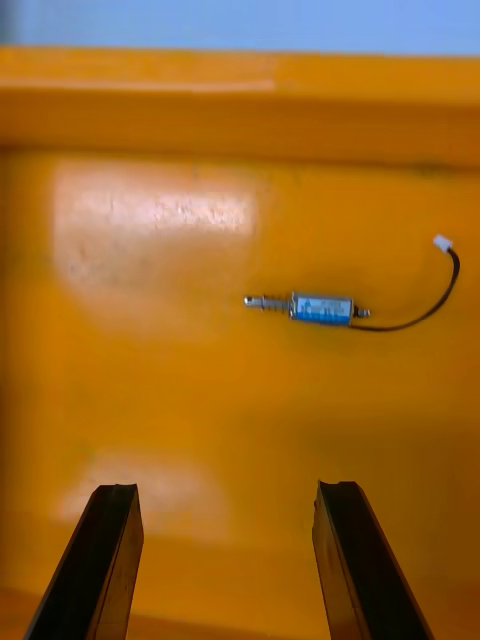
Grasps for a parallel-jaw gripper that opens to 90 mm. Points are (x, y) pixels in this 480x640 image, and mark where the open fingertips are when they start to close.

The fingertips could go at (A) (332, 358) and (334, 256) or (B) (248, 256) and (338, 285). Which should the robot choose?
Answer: A

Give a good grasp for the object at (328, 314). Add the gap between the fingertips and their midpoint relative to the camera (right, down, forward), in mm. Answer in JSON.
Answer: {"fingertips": [[313, 341], [324, 273]], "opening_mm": 36, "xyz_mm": [45, -1, 200]}

